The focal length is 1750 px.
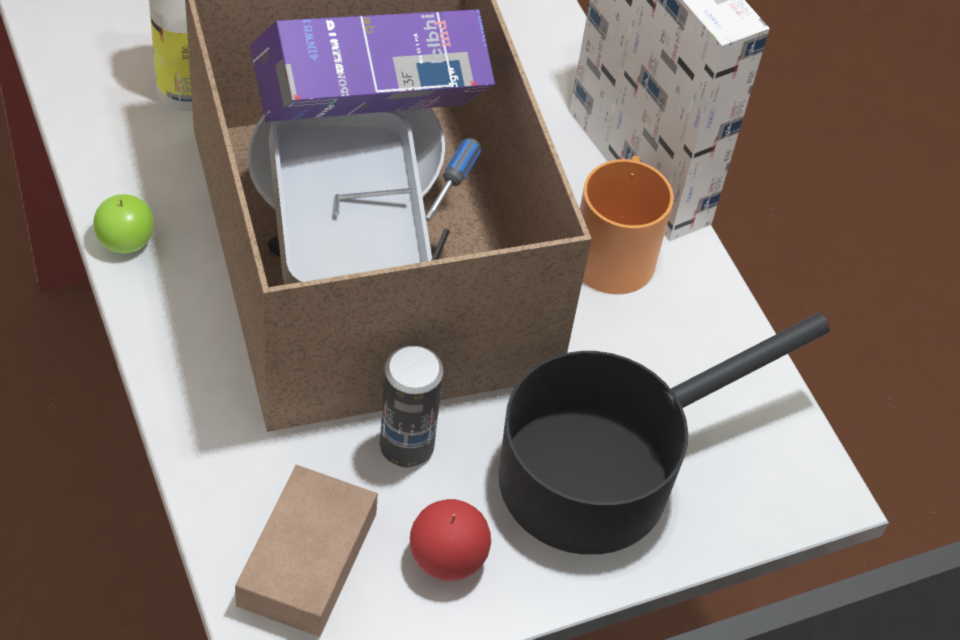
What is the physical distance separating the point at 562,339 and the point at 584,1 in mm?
1423

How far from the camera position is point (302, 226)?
165.3cm

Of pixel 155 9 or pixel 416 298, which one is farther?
pixel 155 9

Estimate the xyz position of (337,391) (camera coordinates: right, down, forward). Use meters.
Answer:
(-0.136, 0.068, 1.665)

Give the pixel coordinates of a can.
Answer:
(410,406)

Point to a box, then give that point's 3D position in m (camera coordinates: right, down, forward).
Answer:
(306,550), at (-0.156, 0.207, 1.568)

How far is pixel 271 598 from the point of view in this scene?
1.537m

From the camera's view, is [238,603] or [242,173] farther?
[242,173]

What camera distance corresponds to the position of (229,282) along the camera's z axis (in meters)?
1.791

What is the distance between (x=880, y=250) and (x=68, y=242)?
1.230 meters

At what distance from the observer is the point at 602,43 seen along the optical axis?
72.77 inches

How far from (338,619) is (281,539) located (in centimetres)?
8.9

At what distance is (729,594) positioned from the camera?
2.334 metres

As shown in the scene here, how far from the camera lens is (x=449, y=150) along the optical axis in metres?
1.922

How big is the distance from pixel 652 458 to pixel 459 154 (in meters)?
0.349

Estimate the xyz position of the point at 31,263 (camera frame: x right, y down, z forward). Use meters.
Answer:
(-0.658, -0.083, 2.565)

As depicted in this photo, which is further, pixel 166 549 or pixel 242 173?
pixel 166 549

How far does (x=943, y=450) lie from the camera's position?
8.212 feet

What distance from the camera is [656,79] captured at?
177.4 centimetres
